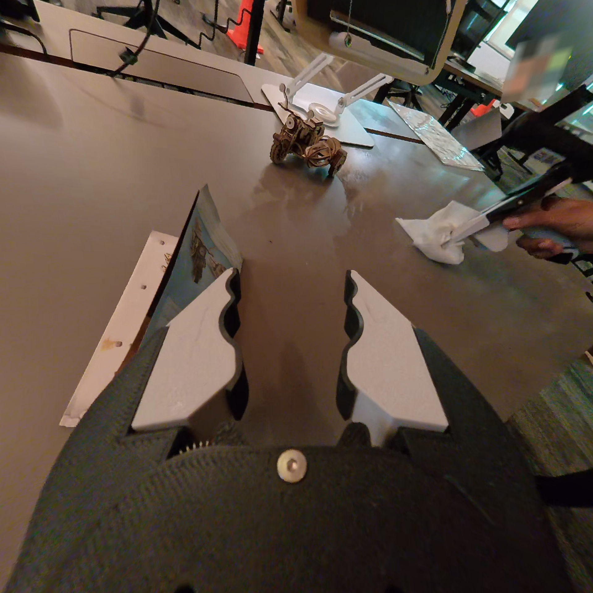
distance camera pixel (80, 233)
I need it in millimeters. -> 216 millimeters
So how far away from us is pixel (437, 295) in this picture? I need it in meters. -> 0.354 meters
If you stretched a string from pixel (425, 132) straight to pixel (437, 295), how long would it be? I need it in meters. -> 0.632 meters
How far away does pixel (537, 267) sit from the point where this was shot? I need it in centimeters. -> 52.6 centimeters
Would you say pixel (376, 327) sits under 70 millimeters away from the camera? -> no
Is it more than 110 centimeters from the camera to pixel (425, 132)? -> no
